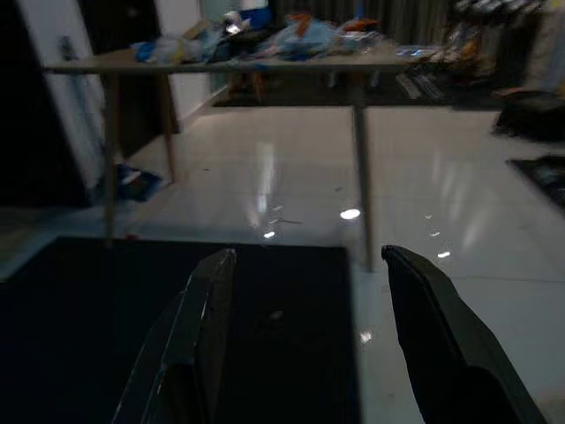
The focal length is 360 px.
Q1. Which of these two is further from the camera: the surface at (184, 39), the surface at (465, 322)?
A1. The surface at (184, 39).

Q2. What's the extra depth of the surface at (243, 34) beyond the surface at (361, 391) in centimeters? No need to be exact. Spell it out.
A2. Twenty-four centimetres.

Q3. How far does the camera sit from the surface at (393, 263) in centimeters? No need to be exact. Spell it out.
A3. Ten centimetres.

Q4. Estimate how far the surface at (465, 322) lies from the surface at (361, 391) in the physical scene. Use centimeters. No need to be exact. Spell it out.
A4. Ninety centimetres.

